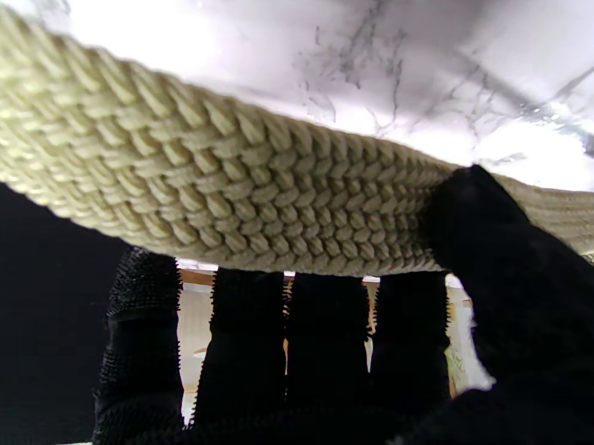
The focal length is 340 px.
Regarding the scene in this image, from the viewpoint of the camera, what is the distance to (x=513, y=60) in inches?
4.81

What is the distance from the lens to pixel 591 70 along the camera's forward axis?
12.5cm

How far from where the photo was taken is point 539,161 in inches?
7.62

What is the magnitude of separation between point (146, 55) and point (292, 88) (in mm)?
54

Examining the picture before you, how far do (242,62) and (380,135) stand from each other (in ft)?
0.255

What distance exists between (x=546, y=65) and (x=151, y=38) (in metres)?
0.144

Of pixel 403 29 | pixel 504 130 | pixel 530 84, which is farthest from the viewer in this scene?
pixel 504 130

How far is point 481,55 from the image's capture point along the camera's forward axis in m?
0.120

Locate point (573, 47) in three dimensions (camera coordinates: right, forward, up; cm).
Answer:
(9.8, 11.6, 6.2)

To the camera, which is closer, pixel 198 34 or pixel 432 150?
pixel 198 34

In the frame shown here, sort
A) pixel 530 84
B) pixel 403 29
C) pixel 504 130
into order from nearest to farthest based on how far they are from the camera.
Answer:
pixel 403 29
pixel 530 84
pixel 504 130

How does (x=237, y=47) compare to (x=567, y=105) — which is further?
(x=567, y=105)

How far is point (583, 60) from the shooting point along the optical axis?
4.76 inches

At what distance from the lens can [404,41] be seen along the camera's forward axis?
0.115 m

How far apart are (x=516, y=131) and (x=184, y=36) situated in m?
0.157

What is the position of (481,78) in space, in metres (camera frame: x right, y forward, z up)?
(0.073, 0.131, 0.057)

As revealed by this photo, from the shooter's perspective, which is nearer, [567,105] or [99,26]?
[99,26]

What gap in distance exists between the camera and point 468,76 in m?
0.130

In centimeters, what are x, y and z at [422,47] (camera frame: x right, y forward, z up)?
(4.4, 11.7, 6.1)

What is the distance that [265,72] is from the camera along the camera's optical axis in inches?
5.11

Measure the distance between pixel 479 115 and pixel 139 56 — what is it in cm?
14.4

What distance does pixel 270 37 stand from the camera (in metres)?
0.115

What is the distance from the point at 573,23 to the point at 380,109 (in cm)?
7.0
